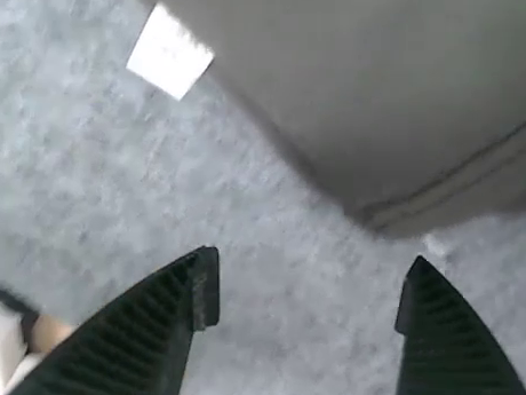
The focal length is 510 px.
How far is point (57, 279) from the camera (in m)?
0.177
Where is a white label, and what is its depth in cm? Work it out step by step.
Pixel: (168, 57)
Endpoints: (140, 34), (203, 72)
Span in the image = sqrt((203 - 140)**2 + (72 - 34)**2) = 74 px
Actual span ~ 1.9 cm
Depth = focal length * actual span / span in the image = 510 * 1.9 / 74 = 13.1 cm
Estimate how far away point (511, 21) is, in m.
0.128
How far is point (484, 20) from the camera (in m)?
0.129
